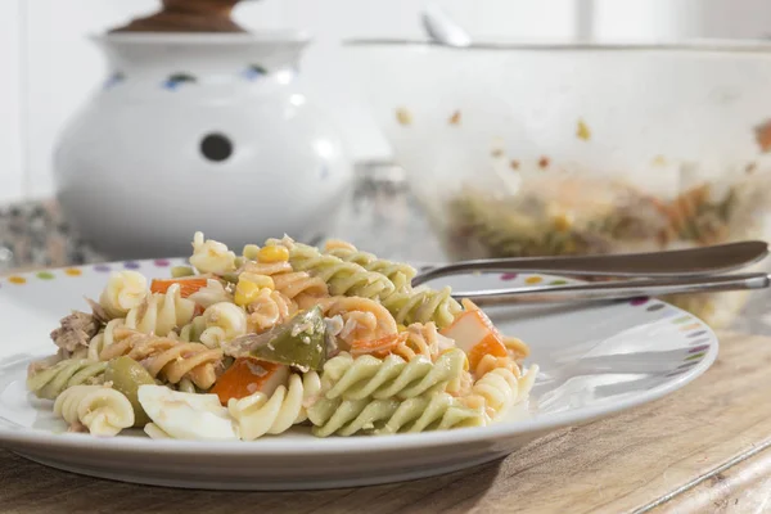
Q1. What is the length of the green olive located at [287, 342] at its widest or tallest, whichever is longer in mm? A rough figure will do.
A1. 31 mm.

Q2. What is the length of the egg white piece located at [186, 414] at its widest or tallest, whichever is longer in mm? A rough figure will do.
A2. 32 mm.

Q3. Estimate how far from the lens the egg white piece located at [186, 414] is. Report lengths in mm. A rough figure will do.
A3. 544 mm.

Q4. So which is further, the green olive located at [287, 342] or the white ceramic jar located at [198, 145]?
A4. The white ceramic jar.

